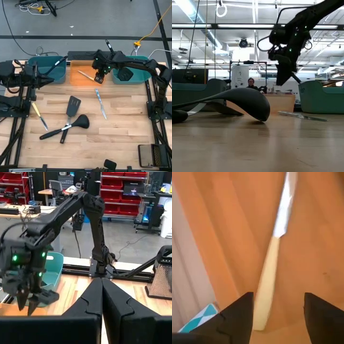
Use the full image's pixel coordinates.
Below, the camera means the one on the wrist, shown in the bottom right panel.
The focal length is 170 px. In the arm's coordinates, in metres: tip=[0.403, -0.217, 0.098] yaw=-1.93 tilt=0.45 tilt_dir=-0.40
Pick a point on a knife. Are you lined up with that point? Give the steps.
Knife: at (271, 274)
Where the gripper would land: (272, 293)
Offset right in the picture ≈ -0.002 m
Offset up in the picture ≈ 0.022 m
Picture right, in the arm's axes = (cos(yaw), sin(yaw)) = (cos(-1.93), sin(-1.93)) = (-0.352, -0.936)
Picture up, in the arm's axes = (-sin(yaw), cos(yaw)) = (0.936, -0.352)
Move = offset right × picture right + offset up × picture up = -0.002 × (-0.352, -0.936) + 0.022 × (0.936, -0.352) = (0.021, -0.006) m
Target = tip + move = (0.403, -0.217) + (0.021, -0.006) = (0.424, -0.223) m
Distance to move = √(0.021² + (-0.006)²) = 0.022 m
Lined up (within 0.02 m)? 0.022 ≥ 0.02, so no
